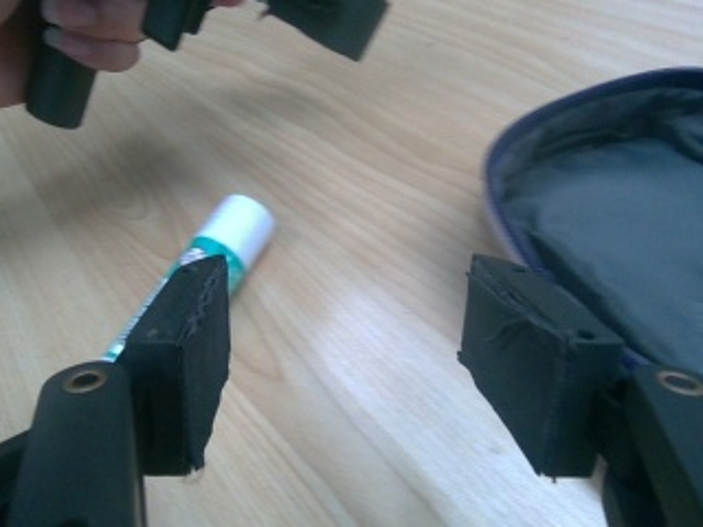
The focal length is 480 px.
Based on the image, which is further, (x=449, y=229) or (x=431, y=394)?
(x=449, y=229)

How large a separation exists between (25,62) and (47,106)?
0.75 inches

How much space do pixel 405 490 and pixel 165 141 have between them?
0.221 meters

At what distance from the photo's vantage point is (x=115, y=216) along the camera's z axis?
228 millimetres

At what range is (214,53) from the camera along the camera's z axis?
328 millimetres

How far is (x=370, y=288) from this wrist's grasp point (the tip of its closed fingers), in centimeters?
7.8

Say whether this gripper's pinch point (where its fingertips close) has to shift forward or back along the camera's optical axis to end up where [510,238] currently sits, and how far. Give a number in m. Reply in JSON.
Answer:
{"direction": "forward", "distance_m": 0.042}

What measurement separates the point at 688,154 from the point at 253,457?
21.0cm

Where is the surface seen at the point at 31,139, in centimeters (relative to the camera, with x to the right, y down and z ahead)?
(-20.0, -7.8, 28.0)

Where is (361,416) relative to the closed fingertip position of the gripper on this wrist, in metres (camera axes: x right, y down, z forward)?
(0.005, 0.044, 0.045)

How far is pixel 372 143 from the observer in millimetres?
249

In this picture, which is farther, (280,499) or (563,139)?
(563,139)

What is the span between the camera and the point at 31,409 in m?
0.165

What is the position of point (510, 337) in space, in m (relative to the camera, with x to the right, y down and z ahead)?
(0.026, 0.012, 0.083)

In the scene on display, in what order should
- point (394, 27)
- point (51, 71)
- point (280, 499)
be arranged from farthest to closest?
point (394, 27) > point (51, 71) > point (280, 499)

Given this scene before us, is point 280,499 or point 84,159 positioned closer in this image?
point 280,499

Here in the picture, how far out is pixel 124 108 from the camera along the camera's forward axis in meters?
0.292

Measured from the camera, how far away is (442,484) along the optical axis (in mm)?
144

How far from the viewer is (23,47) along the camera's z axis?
0.183 metres

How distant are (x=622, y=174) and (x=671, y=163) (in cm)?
2.1

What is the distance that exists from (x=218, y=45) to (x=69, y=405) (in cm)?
33.4

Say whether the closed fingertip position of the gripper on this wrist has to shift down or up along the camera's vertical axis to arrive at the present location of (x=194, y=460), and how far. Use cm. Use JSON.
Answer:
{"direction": "down", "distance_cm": 2.4}

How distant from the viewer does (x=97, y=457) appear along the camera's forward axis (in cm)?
5.0

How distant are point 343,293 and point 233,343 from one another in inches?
1.84

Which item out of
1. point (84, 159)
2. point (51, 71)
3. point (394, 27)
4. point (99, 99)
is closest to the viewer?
point (51, 71)

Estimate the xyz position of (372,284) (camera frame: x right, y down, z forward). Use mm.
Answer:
(8, 8, 192)

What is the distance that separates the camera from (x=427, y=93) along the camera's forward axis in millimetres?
273
